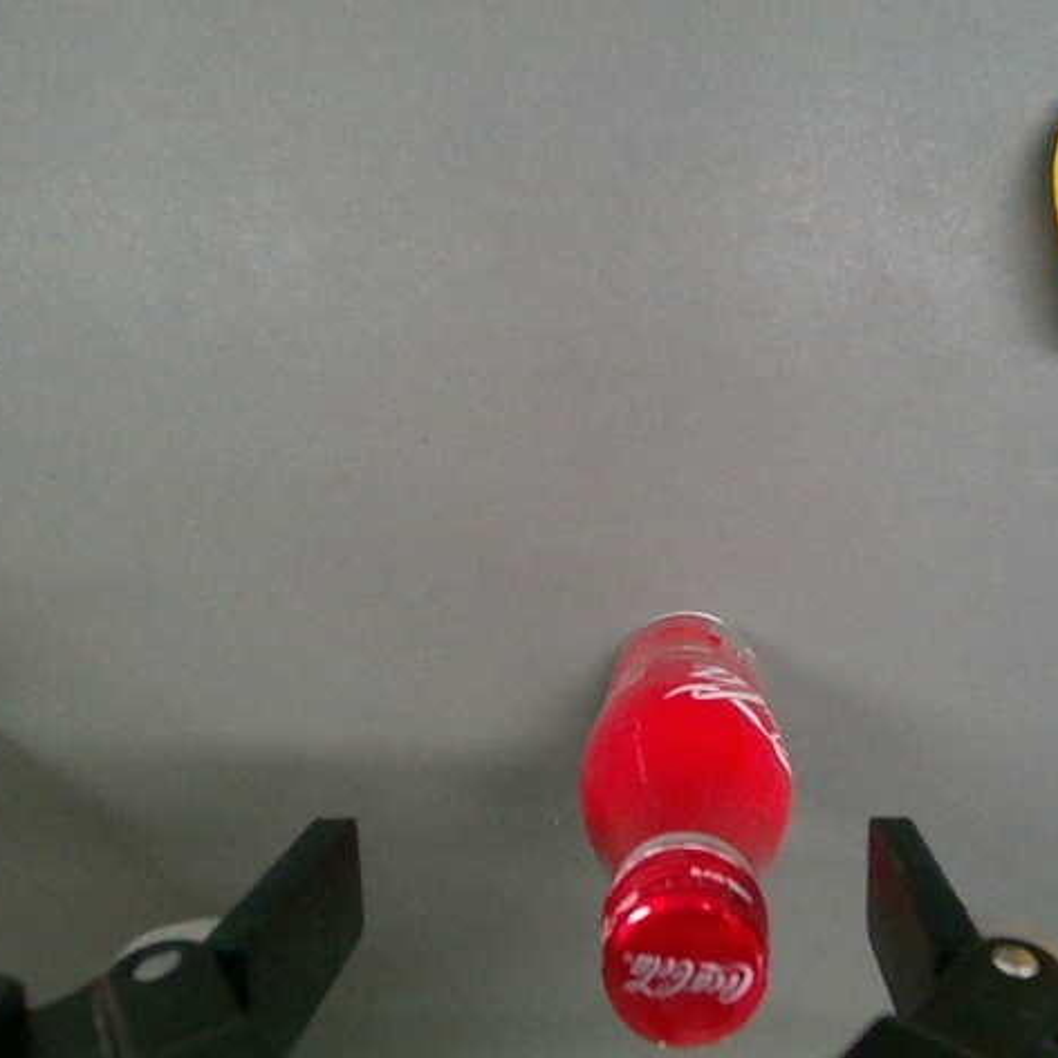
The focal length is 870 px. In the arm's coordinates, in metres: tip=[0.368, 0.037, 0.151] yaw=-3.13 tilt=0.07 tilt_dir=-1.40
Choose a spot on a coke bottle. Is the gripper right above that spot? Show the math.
Coke bottle: pixel (689, 817)
Spot straight below the gripper: (617, 765)
Offset right in the image ≈ 0.016 m
Offset up in the image ≈ -0.006 m
Image right, in the arm's axes = (cos(yaw), sin(yaw)) = (cos(-3.13), sin(-3.13)) = (-1.000, -0.012)
Image up, in the arm's axes = (-sin(yaw), cos(yaw)) = (0.012, -1.000)
Move = offset right × image right + offset up × image up = 0.016 × (-1.000, -0.012) + (-0.006) × (0.012, -1.000) = (-0.016, 0.006) m
New position = tip + move = (0.368, 0.037) + (-0.016, 0.006) = (0.352, 0.043) m
Distance to move = √((-0.016)² + 0.006²) = 0.017 m
Lined up (within 0.02 m)? 0.017 < 0.02, so yes
